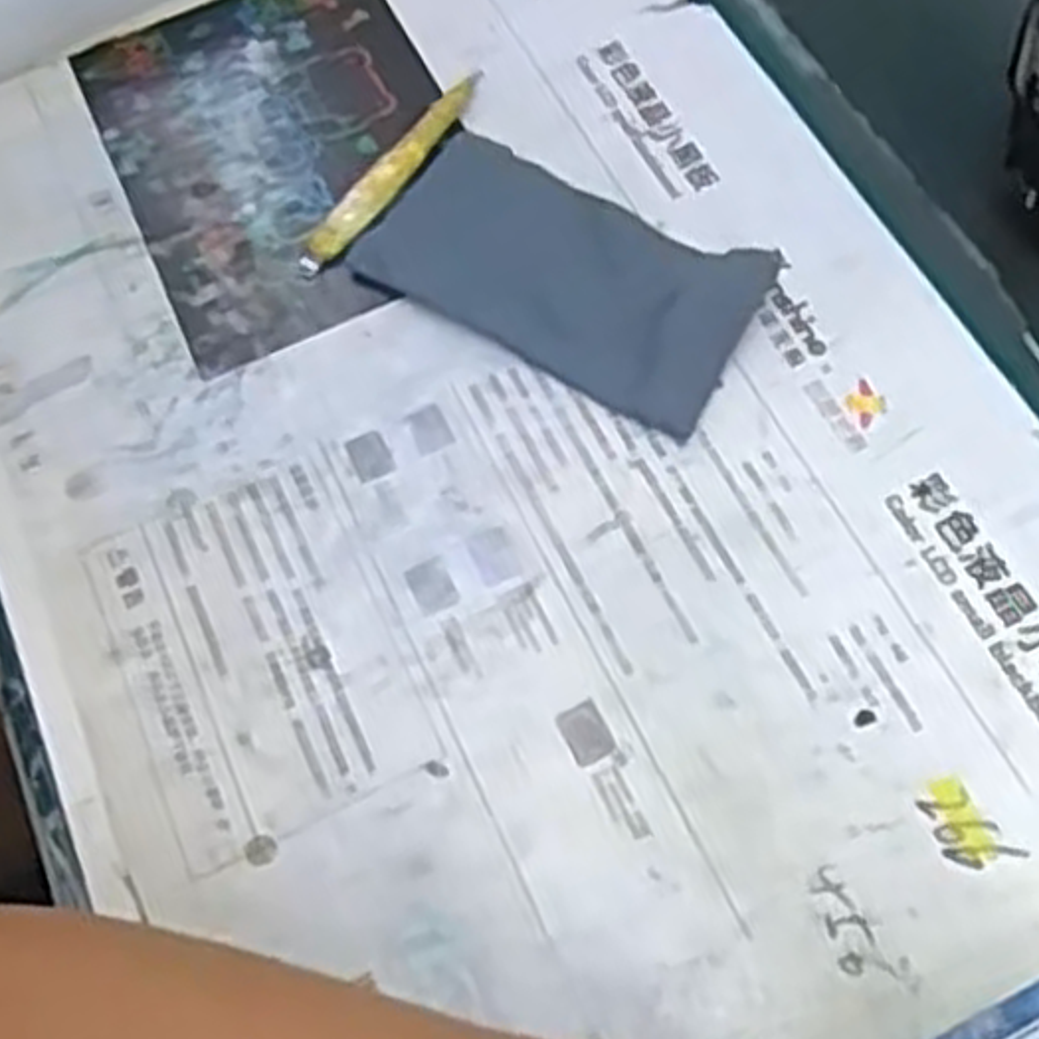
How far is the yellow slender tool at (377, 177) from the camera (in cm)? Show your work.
Edges: (475, 79), (303, 269)
True size parallel to the image plane: about 10.9 cm
Apparent size = sqrt((475 - 303)^2 + (269 - 79)^2) = 256 px
Focal length: about 1410 px
Distance = focal length * true size / apparent size = 1410 * 10.9 / 256 = 60.0 cm
